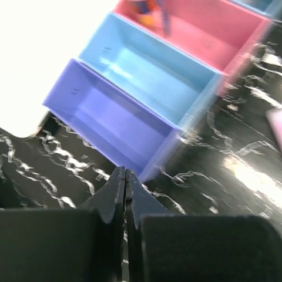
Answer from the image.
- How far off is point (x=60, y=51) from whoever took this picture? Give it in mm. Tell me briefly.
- Looking through the camera, point (x=60, y=51) is about 339 mm away.
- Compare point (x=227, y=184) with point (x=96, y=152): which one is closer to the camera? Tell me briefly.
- Point (x=227, y=184) and point (x=96, y=152) differ in depth, and the closer of them is point (x=227, y=184).
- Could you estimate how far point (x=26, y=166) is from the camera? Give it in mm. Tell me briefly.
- Relative to the camera, point (x=26, y=166) sits at a depth of 374 mm.
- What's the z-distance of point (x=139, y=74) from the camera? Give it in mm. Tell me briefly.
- The distance between the lens and point (x=139, y=74) is 345 mm.
